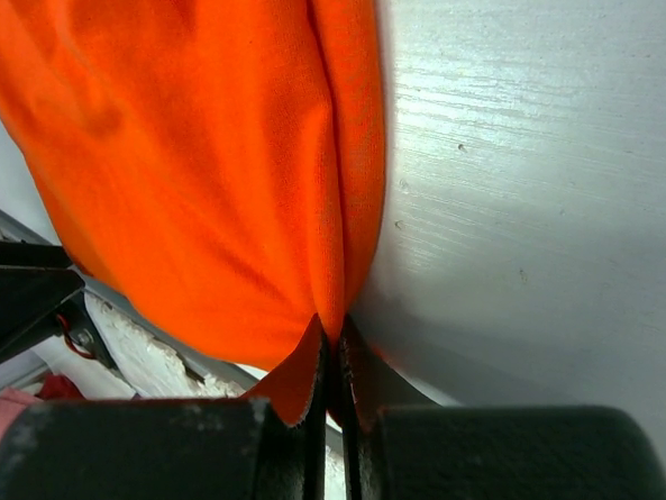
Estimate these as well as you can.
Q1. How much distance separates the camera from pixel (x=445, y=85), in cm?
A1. around 9.0 centimetres

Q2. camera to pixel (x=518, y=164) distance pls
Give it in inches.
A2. around 3.4 inches

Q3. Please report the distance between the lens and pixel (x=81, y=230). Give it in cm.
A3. around 22.5 centimetres

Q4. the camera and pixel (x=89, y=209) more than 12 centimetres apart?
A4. yes

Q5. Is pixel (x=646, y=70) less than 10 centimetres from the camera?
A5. yes

